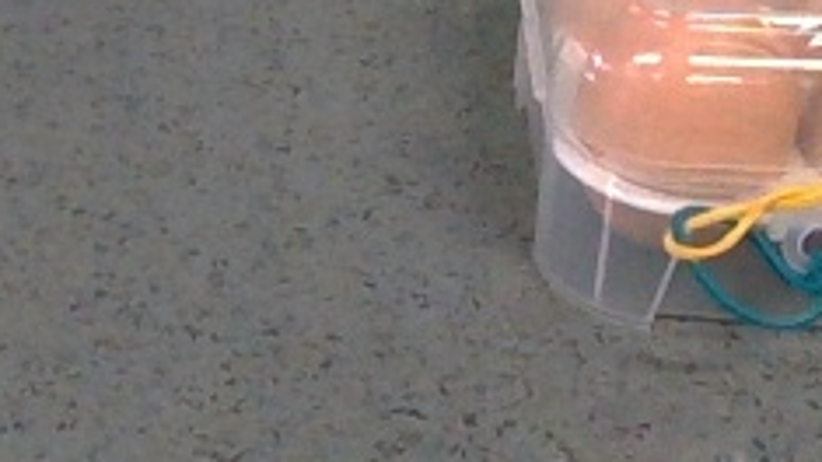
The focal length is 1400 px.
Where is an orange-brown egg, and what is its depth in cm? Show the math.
Location: (687, 99)
Edges: (578, 87), (799, 87)
Size in pixels = 799 - 578 = 221 px
Actual size ≈ 3.9 cm
Distance = focal length × actual size / size in pixels = 1400 × 3.9 / 221 = 24.7 cm
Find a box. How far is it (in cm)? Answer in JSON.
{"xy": [802, 75], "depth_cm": 24.9}
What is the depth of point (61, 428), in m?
0.24
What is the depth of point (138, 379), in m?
0.25
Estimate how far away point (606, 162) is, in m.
0.26
